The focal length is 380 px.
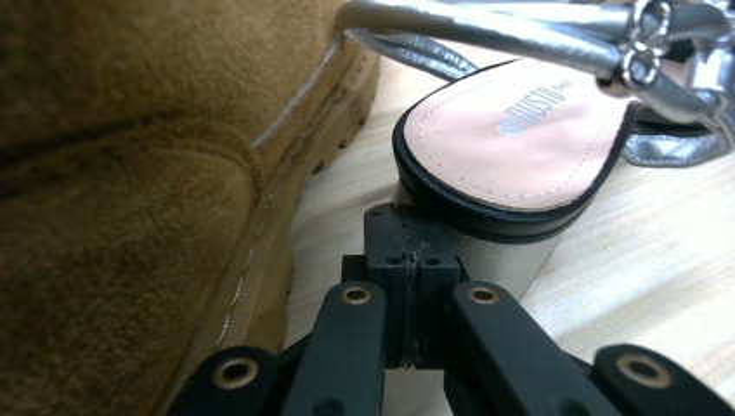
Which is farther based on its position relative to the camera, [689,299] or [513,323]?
[689,299]

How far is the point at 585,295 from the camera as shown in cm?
12.5

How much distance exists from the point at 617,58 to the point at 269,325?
0.327 ft

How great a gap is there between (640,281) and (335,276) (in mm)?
105

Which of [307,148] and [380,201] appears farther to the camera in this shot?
[380,201]

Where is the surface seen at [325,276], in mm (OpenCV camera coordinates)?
(-14, 23, 129)

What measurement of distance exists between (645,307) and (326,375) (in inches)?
4.73

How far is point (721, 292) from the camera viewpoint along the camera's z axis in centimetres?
12.6

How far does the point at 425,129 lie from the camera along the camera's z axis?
9.7cm

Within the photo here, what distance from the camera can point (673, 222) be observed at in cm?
14.4

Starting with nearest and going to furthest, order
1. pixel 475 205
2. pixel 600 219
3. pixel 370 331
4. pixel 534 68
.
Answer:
pixel 370 331 < pixel 475 205 < pixel 534 68 < pixel 600 219

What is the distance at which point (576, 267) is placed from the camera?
0.431 feet

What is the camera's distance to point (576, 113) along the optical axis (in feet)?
0.319

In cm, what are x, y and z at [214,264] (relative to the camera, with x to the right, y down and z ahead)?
(-2.8, 1.0, 6.9)

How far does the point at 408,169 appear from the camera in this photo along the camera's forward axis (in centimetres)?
9.0

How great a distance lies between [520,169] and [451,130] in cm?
2.0

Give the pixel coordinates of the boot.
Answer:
[130,174]

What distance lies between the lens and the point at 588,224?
143mm
